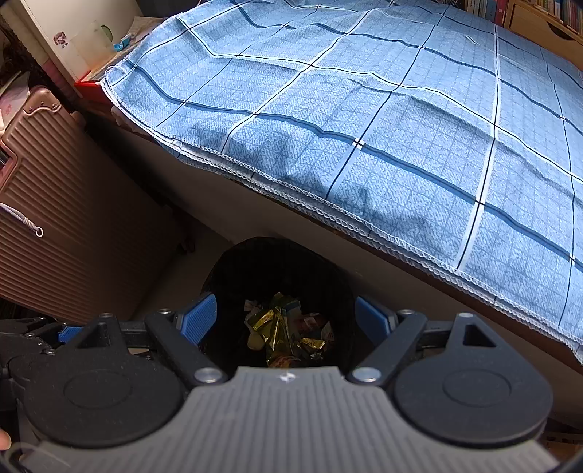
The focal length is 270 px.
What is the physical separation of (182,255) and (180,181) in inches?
16.02

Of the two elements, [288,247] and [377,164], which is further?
[288,247]

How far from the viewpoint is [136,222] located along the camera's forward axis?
0.710m

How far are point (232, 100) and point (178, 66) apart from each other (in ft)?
0.423

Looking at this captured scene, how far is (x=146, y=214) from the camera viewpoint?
0.735 meters

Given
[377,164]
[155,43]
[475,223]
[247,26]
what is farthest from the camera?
[247,26]

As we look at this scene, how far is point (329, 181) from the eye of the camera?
0.199 m

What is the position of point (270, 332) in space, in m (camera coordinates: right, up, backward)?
(-0.039, -0.200, -0.527)

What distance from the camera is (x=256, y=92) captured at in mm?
268

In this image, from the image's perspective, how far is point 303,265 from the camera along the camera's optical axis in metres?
0.497

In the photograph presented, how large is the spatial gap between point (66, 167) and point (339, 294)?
2.102 feet

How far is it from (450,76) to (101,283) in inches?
36.82

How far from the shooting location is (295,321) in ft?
1.743

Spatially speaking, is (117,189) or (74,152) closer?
(74,152)

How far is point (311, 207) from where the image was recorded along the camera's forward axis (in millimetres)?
207

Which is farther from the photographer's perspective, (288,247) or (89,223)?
(89,223)

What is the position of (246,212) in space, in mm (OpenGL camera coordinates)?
(-79, 40, -496)

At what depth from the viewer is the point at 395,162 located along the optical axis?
19.9 cm

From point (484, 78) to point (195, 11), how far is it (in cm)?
41.9

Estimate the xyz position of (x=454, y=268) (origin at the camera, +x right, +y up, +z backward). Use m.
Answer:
(0.114, -0.024, -0.162)

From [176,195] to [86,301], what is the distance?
45.0 centimetres

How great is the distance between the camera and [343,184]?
0.642 feet

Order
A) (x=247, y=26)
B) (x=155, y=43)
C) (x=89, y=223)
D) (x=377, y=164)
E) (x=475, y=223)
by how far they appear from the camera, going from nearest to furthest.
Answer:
(x=475, y=223) → (x=377, y=164) → (x=155, y=43) → (x=247, y=26) → (x=89, y=223)
